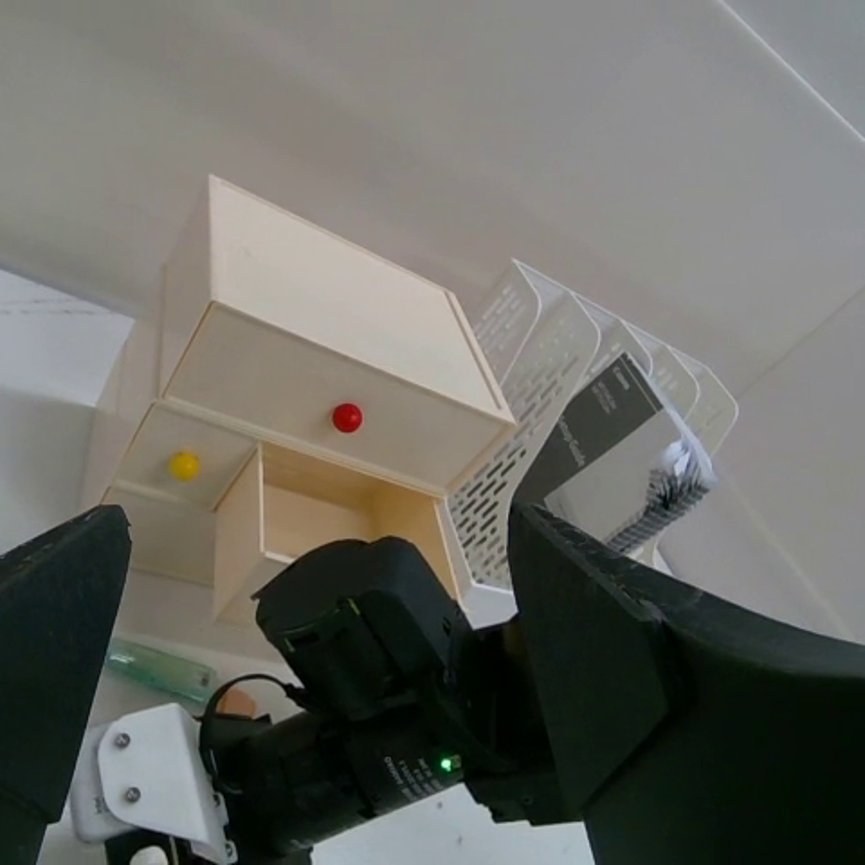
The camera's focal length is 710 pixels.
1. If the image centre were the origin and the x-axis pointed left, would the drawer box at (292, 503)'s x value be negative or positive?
positive
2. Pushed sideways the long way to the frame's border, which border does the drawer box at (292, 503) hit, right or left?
right
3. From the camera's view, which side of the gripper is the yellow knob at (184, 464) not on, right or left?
right
